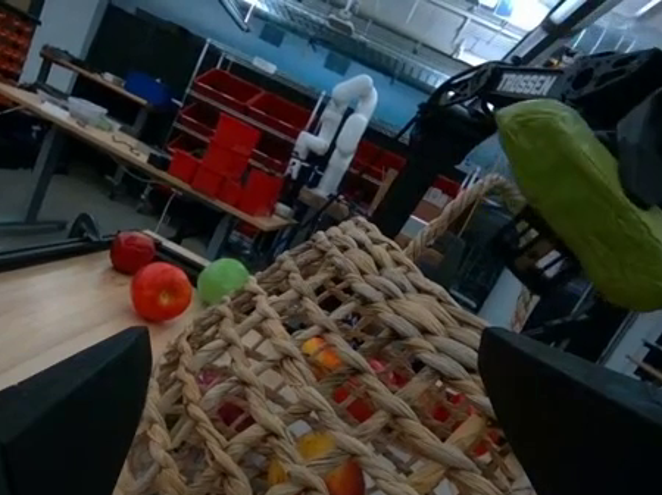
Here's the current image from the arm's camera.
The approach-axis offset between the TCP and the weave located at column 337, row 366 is 0.052 meters.
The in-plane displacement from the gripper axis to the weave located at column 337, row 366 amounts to 0.010 meters right and 0.036 meters down.
